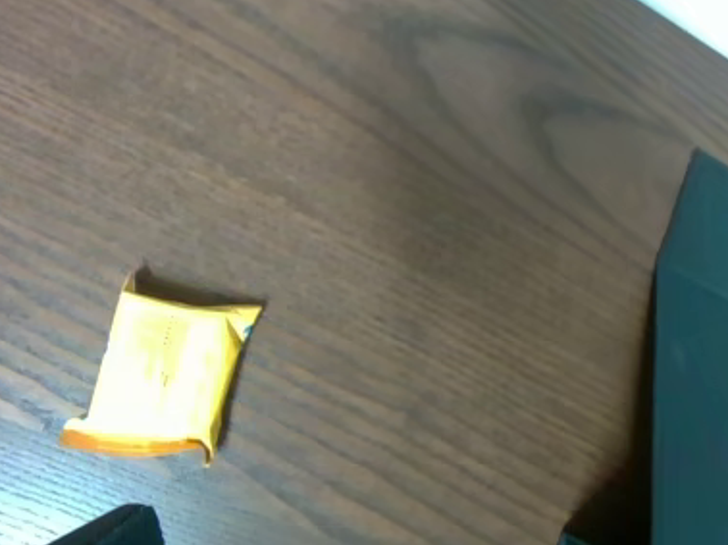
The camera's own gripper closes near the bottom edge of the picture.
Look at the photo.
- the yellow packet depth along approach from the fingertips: 16.8 centimeters
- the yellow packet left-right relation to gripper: Left
